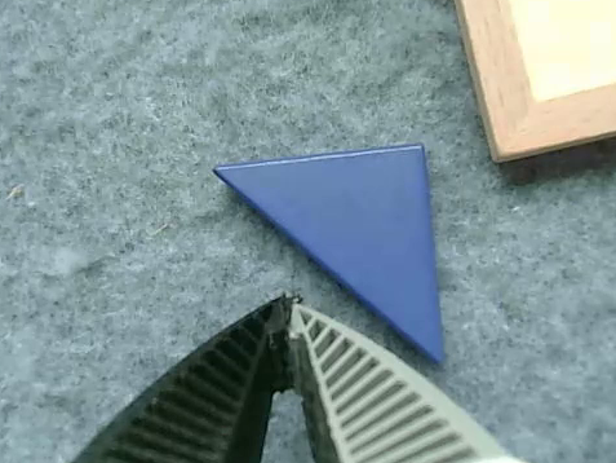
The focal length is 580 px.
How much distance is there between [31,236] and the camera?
0.481ft

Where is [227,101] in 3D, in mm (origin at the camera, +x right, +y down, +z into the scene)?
(-19, -31, 139)

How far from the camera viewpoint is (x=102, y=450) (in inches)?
3.34

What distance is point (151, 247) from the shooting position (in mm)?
140

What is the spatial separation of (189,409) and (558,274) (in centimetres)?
8.0

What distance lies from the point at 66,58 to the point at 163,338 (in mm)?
74

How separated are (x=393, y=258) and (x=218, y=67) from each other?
0.062 m

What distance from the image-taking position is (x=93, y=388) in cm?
14.1

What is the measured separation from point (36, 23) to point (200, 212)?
0.215 feet

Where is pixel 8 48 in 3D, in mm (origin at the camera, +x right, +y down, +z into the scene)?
(-76, -47, 151)

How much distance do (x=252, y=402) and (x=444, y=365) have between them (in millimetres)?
45

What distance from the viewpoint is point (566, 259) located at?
12.2 cm

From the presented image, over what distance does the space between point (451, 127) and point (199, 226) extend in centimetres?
6.2

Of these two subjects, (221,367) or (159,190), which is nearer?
(221,367)

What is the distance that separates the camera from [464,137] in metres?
0.129

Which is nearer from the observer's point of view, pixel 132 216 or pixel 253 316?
pixel 253 316

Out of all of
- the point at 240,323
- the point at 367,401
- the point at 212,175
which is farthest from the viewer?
the point at 212,175

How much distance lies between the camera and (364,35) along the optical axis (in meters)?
0.134

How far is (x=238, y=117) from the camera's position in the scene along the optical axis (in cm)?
13.8

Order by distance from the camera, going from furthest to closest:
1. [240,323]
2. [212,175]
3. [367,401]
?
1. [212,175]
2. [240,323]
3. [367,401]

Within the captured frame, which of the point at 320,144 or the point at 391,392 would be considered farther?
the point at 320,144

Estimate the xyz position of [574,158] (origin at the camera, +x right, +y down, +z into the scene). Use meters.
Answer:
(0.057, -0.016, 0.124)

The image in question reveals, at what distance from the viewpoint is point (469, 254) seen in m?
0.126
